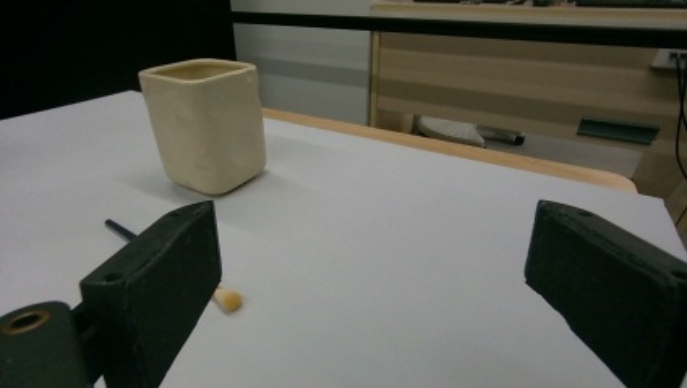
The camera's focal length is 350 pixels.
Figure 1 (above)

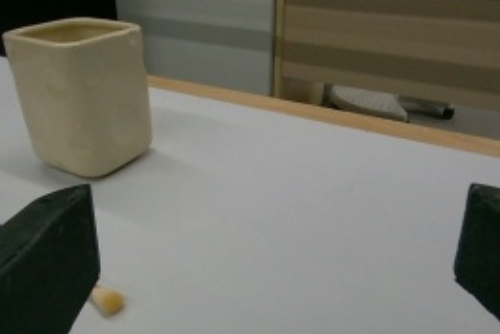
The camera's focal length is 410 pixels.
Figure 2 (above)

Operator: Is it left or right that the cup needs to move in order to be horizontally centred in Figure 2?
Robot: right
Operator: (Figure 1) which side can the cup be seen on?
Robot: left
